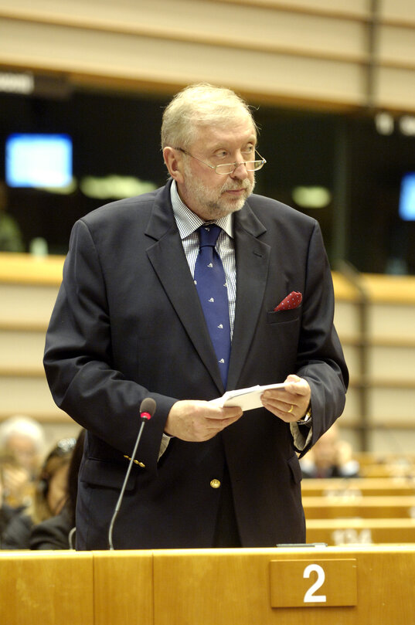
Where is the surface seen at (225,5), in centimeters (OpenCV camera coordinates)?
(16, -282, 1655)

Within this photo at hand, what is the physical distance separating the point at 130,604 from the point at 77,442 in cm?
246

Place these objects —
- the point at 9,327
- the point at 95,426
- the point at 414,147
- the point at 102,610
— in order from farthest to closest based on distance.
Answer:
the point at 414,147, the point at 9,327, the point at 95,426, the point at 102,610

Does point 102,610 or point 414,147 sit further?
point 414,147

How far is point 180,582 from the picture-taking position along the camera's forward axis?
3.23 metres

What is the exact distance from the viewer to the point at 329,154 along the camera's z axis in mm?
19234

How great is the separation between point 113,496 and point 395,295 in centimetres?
1507

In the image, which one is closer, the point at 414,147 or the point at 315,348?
the point at 315,348

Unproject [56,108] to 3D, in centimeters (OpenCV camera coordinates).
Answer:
(-143, -194, 1714)

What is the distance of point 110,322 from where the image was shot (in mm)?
4273

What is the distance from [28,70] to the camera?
50.7 feet

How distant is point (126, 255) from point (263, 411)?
19.7 inches

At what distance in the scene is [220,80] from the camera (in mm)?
16562

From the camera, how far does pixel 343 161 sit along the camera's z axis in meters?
19.2

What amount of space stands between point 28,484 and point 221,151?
611cm

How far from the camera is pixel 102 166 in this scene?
688 inches

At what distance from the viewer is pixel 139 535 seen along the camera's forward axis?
405 centimetres

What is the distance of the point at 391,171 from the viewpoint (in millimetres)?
19594

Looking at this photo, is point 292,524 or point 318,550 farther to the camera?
point 292,524

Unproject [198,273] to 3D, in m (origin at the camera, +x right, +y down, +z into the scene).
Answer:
(-0.02, -0.10, 4.39)

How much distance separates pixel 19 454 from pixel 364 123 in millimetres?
8340

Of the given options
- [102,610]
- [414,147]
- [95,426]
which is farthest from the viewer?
[414,147]

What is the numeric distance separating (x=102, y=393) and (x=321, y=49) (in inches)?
538
